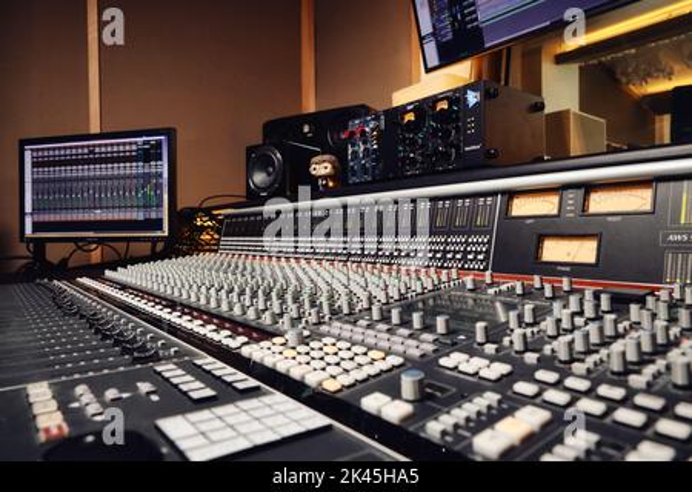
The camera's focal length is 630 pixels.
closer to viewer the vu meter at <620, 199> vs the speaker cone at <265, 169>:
The vu meter.
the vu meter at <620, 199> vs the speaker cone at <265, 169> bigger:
The speaker cone.
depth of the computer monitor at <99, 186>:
179 cm.
